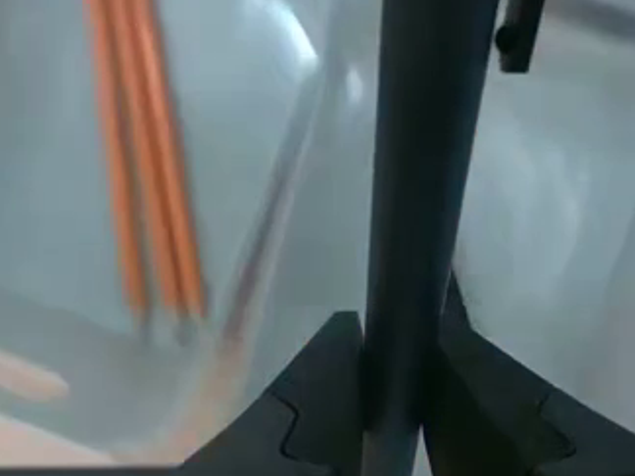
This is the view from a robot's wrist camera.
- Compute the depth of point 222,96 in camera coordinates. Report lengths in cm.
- 24.9 cm.
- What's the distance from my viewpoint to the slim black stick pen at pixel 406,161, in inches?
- 2.6 in.
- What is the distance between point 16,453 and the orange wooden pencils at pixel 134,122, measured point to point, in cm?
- 14.7 cm.
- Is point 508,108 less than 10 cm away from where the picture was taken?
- No.
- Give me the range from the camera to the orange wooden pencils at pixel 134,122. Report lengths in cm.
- 24.6 cm.
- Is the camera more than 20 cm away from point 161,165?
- Yes.
